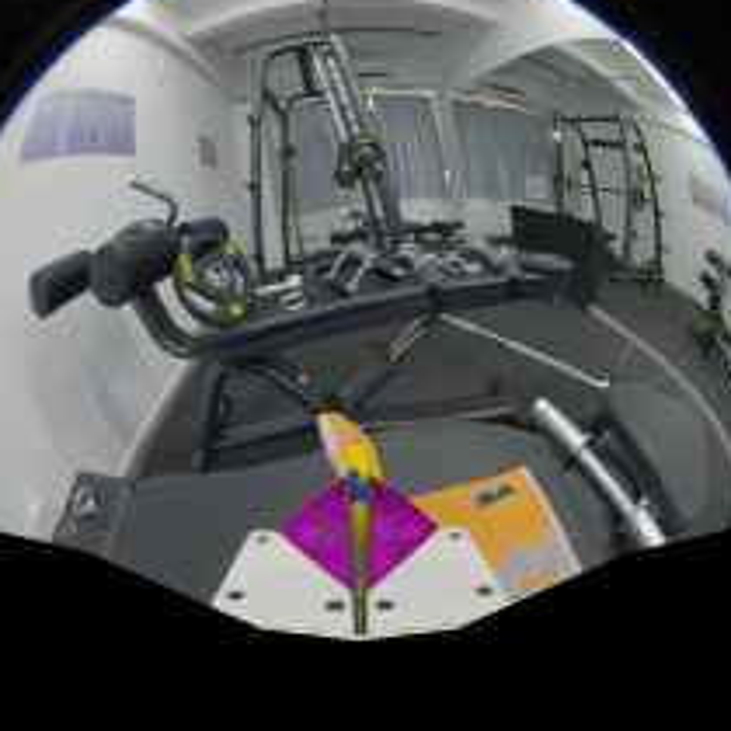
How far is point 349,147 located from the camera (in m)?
1.611

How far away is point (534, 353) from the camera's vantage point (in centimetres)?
110.9

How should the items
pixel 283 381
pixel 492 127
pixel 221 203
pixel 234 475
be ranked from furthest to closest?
pixel 492 127 → pixel 221 203 → pixel 283 381 → pixel 234 475

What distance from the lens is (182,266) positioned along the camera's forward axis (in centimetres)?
60.9

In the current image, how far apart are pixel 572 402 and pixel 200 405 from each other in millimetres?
1844

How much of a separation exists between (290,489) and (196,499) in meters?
0.149

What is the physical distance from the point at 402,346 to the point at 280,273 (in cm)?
313.4

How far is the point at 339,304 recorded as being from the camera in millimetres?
724

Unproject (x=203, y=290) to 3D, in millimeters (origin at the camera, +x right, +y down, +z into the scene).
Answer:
(-403, -187, 669)

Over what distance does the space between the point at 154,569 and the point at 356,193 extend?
4635 mm

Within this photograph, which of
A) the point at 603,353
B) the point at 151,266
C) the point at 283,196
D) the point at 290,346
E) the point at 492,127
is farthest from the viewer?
the point at 492,127

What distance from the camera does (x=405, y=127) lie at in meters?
3.456

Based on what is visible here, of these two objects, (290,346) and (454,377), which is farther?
(454,377)

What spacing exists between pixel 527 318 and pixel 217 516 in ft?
6.956

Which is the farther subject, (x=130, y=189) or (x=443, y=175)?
(x=443, y=175)

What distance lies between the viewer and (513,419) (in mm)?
1072

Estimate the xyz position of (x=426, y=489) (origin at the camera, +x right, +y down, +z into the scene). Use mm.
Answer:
(75, 151, 346)

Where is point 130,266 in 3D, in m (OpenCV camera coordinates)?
(-0.460, -0.195, 0.439)

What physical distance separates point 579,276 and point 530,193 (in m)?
0.966

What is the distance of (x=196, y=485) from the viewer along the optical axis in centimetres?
38.2

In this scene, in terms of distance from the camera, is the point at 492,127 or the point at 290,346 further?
the point at 492,127

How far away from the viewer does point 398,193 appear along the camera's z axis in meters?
4.051

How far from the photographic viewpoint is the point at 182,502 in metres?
0.355
